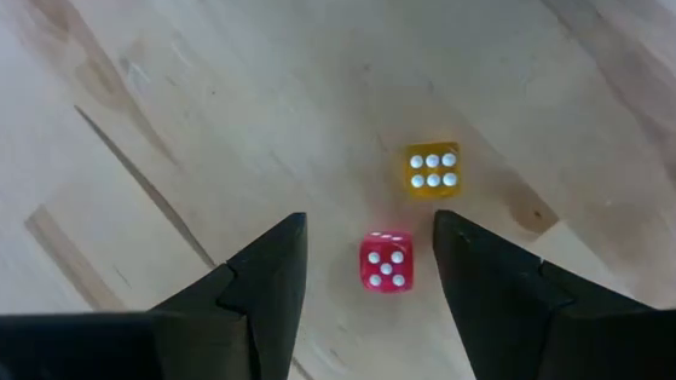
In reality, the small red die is 14 millimetres wide.
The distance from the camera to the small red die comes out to 102 millimetres.
